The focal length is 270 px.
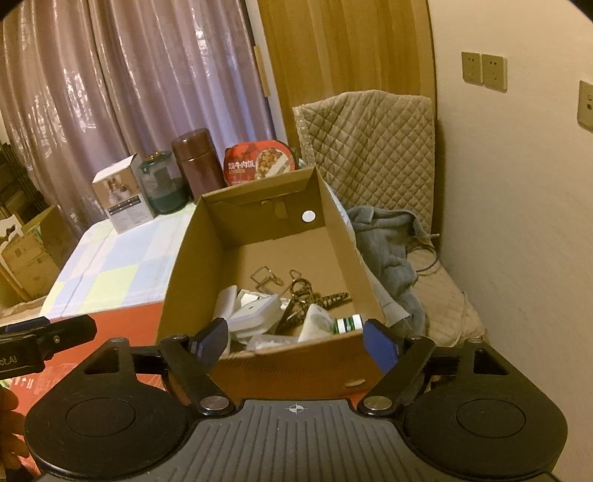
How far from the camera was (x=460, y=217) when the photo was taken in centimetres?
80.0

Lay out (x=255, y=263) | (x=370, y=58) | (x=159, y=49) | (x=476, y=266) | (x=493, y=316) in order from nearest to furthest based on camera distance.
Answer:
1. (x=255, y=263)
2. (x=370, y=58)
3. (x=493, y=316)
4. (x=476, y=266)
5. (x=159, y=49)

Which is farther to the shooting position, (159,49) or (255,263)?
(159,49)

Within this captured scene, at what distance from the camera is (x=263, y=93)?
1.32 m

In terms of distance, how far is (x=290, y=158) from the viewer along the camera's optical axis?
64.2cm

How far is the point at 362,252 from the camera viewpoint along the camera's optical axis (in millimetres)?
818

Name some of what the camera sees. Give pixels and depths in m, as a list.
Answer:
- open cardboard box (178, 267): 0.332 m
- patterned strap (333, 296): 0.383 m
- quilted chair (370, 141): 0.720 m
- white square case (256, 309): 0.342 m
- white bottle (315, 318): 0.341 m

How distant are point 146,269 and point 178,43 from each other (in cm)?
133.1

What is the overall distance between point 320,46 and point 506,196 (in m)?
0.63

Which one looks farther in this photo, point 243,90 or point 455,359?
point 243,90

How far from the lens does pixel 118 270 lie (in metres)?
0.58

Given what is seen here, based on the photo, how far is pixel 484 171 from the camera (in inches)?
24.34

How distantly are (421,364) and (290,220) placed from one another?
0.46 metres

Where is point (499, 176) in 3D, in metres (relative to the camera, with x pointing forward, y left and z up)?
(0.560, -0.535, 0.210)

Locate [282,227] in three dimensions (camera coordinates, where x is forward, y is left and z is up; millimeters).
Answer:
(528, 24, 56)

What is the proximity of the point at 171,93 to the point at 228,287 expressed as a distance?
1.38 m

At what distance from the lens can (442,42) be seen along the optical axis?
0.55 m

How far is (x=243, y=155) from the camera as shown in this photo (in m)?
0.68
